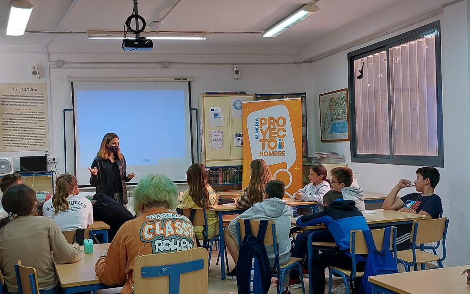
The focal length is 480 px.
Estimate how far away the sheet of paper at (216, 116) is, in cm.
793.4
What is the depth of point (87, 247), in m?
3.277
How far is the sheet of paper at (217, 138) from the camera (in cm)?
793.4
